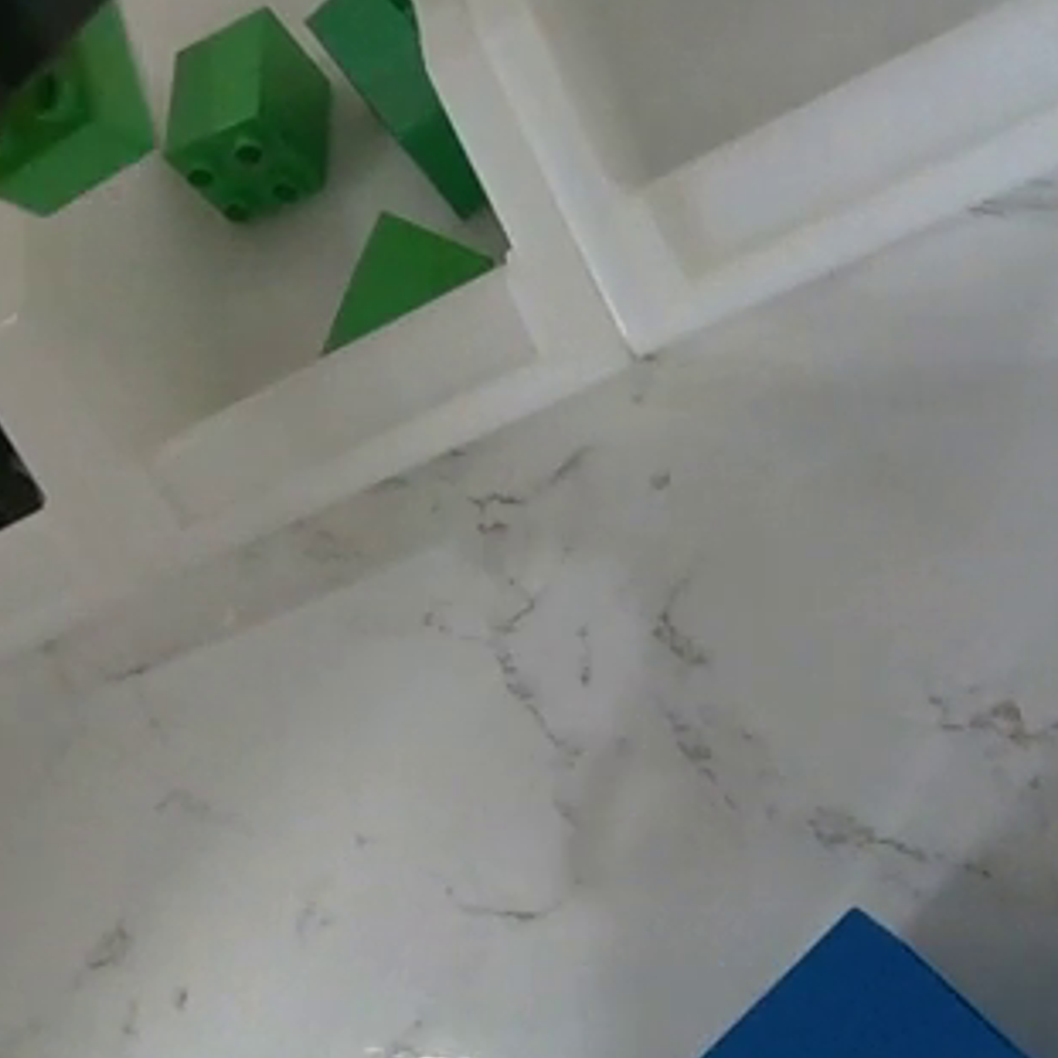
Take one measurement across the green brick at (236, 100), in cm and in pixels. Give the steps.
True size ≈ 4.8 cm
Endpoints: (204, 42), (294, 202)
Apparent size = √((294 - 204)² + (202 - 42)²) = 184 px
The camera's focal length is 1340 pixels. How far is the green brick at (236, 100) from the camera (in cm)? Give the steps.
Depth = focal length × true size / apparent size = 1340 × 4.8 / 184 = 35.0 cm
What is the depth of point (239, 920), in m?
0.301
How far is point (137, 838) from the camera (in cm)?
32.7
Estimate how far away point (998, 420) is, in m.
0.244
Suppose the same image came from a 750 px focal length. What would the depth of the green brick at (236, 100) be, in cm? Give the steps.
Depth = focal length × true size / apparent size = 750 × 4.8 / 184 = 19.6 cm
